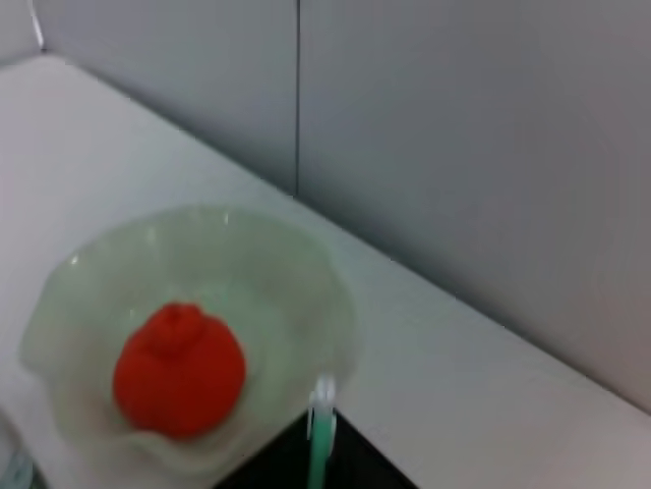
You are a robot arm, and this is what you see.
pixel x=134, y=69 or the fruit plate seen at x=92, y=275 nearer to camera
The fruit plate seen at x=92, y=275.
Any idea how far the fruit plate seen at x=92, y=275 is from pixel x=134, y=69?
Approx. 0.315 m.
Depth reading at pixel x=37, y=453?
Approx. 0.399 m.
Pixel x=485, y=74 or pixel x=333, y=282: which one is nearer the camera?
Pixel x=485, y=74.
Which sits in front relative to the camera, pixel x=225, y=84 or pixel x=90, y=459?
Pixel x=90, y=459.
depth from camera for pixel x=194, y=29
Approx. 0.579 m.
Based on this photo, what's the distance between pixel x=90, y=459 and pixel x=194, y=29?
Approx. 0.385 m.
